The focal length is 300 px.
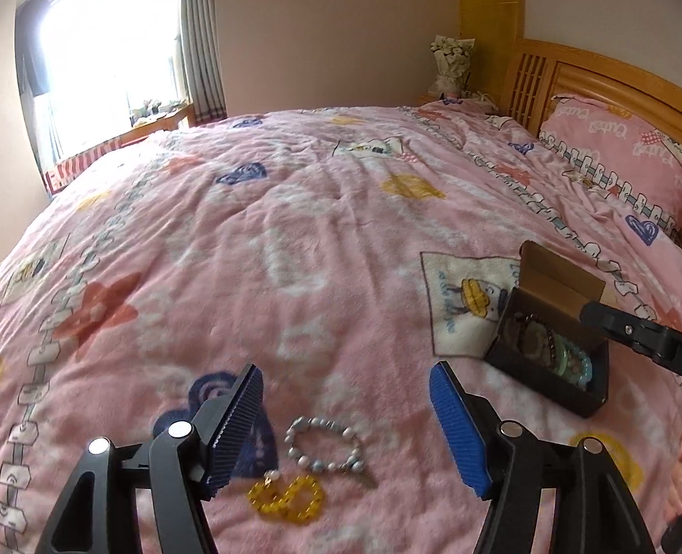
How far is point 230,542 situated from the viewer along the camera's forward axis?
160 mm

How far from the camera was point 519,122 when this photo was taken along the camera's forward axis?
3.796ft

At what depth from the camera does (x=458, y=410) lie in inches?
3.31

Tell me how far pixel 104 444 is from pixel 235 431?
4.4 centimetres

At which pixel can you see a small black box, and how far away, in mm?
(551,376), 233 mm

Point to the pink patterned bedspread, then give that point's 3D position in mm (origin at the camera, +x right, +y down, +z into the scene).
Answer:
(298, 254), at (-59, -32, 417)

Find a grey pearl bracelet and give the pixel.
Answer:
(324, 442)

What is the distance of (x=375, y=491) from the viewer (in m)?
0.203

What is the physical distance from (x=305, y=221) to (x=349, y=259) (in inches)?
4.76

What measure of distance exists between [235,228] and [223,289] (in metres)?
0.152

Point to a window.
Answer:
[110,51]

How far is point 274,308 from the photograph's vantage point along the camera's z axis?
1.104 ft

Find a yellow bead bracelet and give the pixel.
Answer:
(289,497)

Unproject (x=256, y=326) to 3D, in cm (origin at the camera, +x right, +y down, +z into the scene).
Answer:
(-9.1, 5.3, 31.6)

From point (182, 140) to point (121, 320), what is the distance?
871 millimetres

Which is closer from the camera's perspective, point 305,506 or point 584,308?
point 584,308

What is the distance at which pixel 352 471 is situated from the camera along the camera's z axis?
21.7 centimetres

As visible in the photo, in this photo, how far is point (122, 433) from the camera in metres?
0.215

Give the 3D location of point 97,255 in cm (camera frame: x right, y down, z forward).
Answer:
(-44.6, -4.8, 42.4)

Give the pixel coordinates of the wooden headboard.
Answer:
(641,94)

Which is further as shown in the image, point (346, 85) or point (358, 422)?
point (346, 85)

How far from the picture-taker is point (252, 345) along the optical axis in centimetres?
29.8

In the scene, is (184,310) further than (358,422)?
Yes
